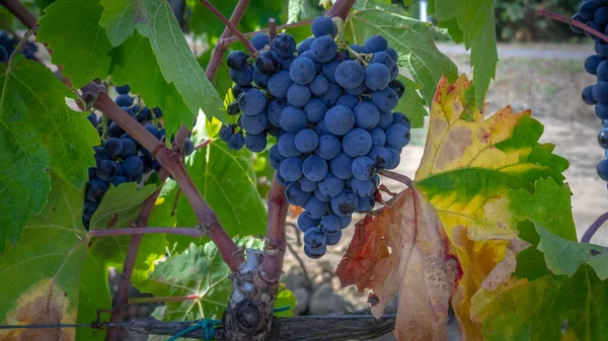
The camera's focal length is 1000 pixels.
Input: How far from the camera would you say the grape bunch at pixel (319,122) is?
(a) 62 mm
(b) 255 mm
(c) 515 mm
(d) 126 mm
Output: c
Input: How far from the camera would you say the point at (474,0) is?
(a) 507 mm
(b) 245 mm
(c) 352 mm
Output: a
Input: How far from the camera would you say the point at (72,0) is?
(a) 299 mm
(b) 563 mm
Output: b
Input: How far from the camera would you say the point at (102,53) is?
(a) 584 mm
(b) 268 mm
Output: a
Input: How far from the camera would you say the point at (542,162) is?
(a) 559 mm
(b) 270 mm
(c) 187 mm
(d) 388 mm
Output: a
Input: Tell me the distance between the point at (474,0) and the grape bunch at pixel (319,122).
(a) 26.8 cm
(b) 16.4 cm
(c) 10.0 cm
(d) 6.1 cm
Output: c
